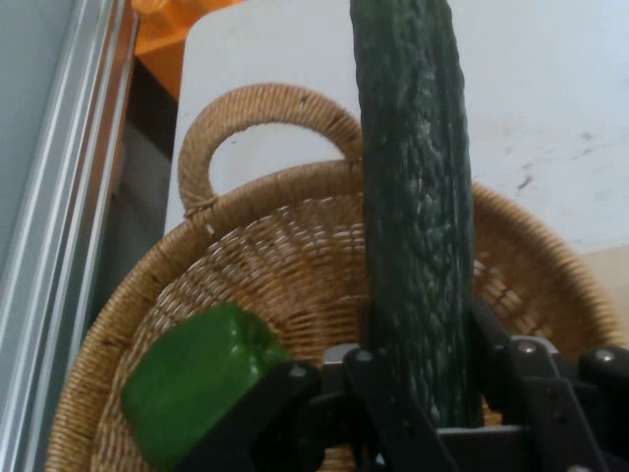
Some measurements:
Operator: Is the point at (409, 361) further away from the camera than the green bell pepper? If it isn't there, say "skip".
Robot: no
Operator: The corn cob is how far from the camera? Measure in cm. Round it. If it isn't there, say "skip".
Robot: skip
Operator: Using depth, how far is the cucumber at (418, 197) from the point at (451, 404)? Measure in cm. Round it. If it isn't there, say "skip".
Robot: around 5 centimeters
